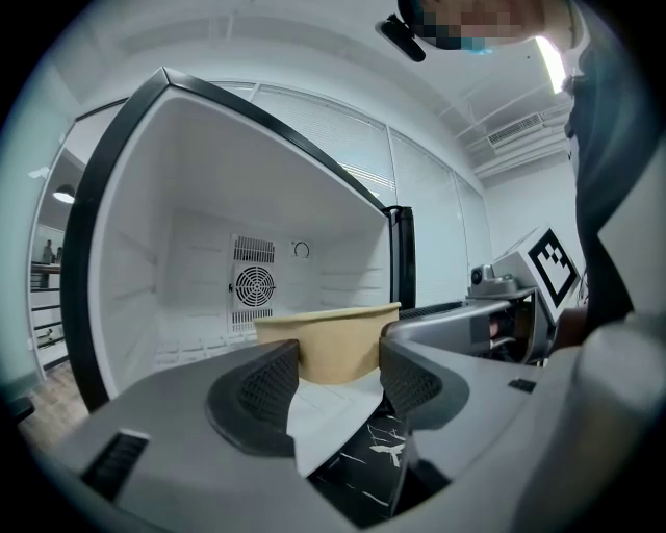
The fan grille is approximately 8.1 centimeters in width.
Looking at the fan grille and the container, the one further back is the fan grille.
